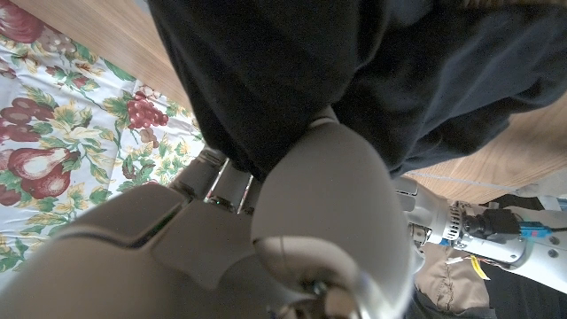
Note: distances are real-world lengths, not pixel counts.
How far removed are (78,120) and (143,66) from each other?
6.62 inches

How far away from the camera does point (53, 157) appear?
0.369m

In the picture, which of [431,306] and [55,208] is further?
[431,306]

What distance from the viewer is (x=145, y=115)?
0.466 m

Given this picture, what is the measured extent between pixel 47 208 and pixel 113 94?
23.6 cm

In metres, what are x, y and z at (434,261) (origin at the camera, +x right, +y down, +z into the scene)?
(0.697, 0.406, 0.883)

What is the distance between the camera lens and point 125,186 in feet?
1.441

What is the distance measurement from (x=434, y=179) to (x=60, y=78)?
2.684ft

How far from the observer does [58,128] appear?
0.371 m

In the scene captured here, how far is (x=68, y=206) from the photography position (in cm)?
38.0

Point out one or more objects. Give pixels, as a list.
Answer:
- shorts (309, 72)

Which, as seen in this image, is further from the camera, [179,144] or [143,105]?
[179,144]

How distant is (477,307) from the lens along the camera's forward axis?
83.0 cm

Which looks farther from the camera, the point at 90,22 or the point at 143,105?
the point at 143,105

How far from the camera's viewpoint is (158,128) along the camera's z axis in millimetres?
489

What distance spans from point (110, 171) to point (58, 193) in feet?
0.275

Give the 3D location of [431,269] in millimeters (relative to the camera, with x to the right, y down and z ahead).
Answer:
(685, 440, 884)

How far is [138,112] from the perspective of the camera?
0.455 metres
